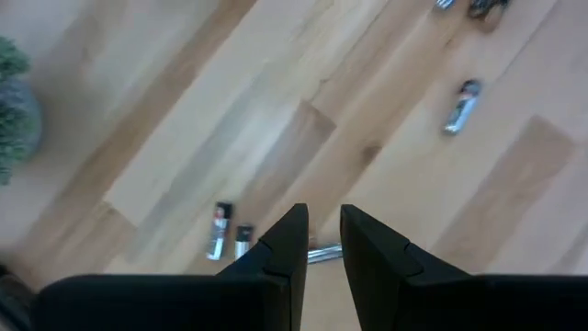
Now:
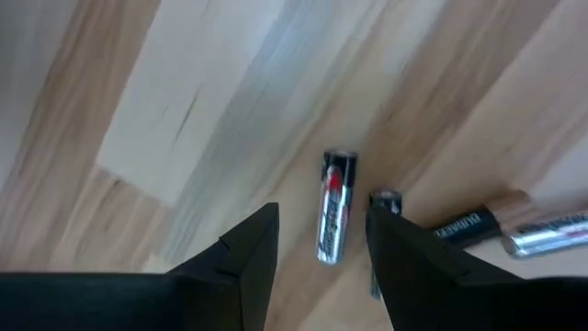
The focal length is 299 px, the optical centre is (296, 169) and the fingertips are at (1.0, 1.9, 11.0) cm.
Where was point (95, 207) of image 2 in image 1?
[93, 225]
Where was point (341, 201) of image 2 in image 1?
[222, 227]
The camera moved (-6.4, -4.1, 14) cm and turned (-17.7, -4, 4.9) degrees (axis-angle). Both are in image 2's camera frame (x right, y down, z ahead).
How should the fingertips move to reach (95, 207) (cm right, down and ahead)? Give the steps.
Same point in image 1: (93, 225)
Lens distortion: small
With the camera's turn undone = (93, 225) rotated by (17.7, 4, -4.9) degrees = (127, 147)
Disparity in y = 147 - 207 = -60 px
Pixels from centre = 147 - 169 = -22 px
Depth = (focal length × move down - pixels from centre × move ahead) / disparity = (299 × (-4.1) - (-22) × 14) / (-60) = (-1225.9 - (-308)) / (-60) = -917.9 / (-60) = 15.3 cm
Right of the camera ≈ -10.4 cm
Down from the camera ≈ 2.0 cm
From the fingertips = (right, down, depth) - fingertips = (-10.4, 2.0, 15.3) - (1.0, 1.9, 11.0) = (-11.4, 0.1, 4.3) cm
Between the fingers? no
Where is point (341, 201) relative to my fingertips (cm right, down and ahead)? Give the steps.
Same point in image 1: (222, 227)
Lens distortion: small
With the camera's turn undone = (222, 227) rotated by (17.7, 4, -4.9) degrees = (246, 139)
Disparity in x = 246 - 341 = -95 px
Pixels from centre = 246 - 296 = -50 px
Depth = (focal length × move right - pixels from centre × move ahead) / disparity = (299 × (-6.4) - (-50) × 14) / (-95) = (-1913.6 - (-700)) / (-95) = -1213.6 / (-95) = 12.8 cm
Right of the camera = (x - centre x) × depth / focal length = (341 - 296) × 12.8 / 299 = 1.9 cm
Down from the camera = (y - centre y) × depth / focal length = (201 - 169) × 12.8 / 299 = 1.4 cm
From the fingertips = (right, down, depth) - fingertips = (1.9, 1.4, 12.8) - (1.0, 1.9, 11.0) = (0.9, -0.5, 1.8) cm
Between the fingers? no
